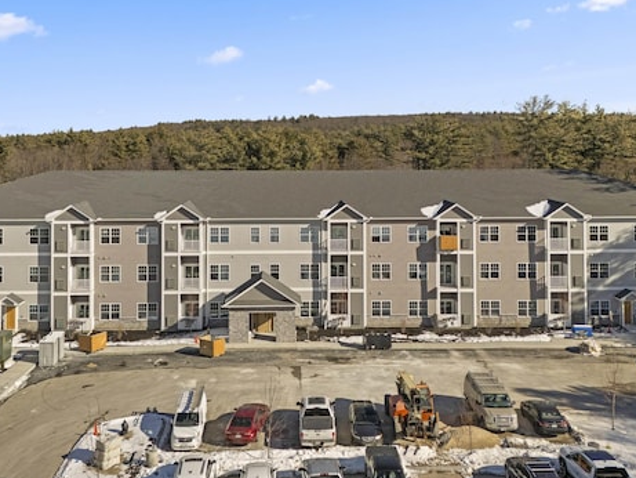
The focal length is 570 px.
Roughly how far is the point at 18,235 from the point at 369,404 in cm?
3179

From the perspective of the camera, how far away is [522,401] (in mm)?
30000

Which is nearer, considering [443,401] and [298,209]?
[443,401]

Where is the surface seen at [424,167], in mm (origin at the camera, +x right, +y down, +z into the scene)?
(14699, -9874, 79785)

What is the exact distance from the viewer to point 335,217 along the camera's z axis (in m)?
45.6

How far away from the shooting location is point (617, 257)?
154ft

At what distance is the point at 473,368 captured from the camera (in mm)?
35732

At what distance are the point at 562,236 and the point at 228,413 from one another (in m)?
31.4

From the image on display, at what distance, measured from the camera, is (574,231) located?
152 ft

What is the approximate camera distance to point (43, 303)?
4379cm

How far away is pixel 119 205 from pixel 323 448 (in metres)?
30.2

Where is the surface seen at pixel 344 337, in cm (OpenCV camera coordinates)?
(196, 749, 4337)

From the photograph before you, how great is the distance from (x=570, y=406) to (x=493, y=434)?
253 inches

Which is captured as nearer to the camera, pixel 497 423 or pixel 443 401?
pixel 497 423

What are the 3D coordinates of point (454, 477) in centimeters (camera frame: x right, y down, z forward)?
(518, 905, 2188)

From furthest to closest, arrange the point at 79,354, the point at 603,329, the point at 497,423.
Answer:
the point at 603,329 → the point at 79,354 → the point at 497,423

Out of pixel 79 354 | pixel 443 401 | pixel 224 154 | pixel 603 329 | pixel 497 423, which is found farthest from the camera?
pixel 224 154

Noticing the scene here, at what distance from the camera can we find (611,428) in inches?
1037

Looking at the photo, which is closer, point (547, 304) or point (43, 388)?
point (43, 388)

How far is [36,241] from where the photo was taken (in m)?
43.8

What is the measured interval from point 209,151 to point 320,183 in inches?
1283

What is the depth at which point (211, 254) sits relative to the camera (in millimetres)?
45628

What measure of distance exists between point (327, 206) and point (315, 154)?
34.1 m
